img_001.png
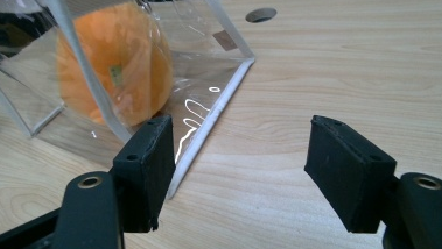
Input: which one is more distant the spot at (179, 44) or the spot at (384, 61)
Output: the spot at (179, 44)
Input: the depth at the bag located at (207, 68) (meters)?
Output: 0.328 m
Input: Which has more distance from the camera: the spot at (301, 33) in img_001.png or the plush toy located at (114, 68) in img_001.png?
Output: the spot at (301, 33) in img_001.png
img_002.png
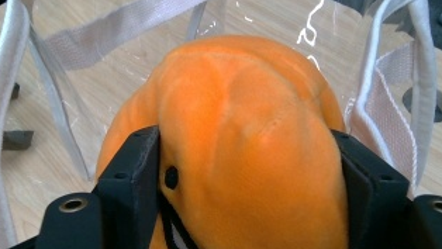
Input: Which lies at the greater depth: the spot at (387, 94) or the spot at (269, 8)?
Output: the spot at (269, 8)
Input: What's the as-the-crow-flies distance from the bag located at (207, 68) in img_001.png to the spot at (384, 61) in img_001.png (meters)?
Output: 0.198 m
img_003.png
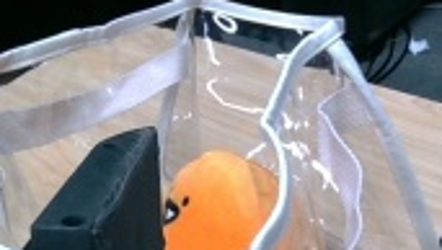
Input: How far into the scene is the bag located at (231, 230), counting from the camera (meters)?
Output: 0.279 m
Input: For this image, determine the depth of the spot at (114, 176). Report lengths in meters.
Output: 0.084 m
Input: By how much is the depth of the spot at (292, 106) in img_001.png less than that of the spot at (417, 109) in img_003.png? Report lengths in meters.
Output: 0.279 m
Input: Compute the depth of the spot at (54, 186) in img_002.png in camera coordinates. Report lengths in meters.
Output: 0.306 m
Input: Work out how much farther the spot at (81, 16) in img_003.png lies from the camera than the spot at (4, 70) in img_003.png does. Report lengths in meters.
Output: 1.003 m
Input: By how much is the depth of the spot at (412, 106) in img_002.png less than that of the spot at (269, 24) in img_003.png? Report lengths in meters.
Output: 0.239 m
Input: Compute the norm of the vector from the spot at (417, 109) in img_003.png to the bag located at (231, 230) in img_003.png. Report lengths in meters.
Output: 0.319 m
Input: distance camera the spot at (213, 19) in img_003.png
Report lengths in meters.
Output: 0.434 m
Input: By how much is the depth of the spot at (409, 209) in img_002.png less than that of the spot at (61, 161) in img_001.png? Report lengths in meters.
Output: 0.214 m
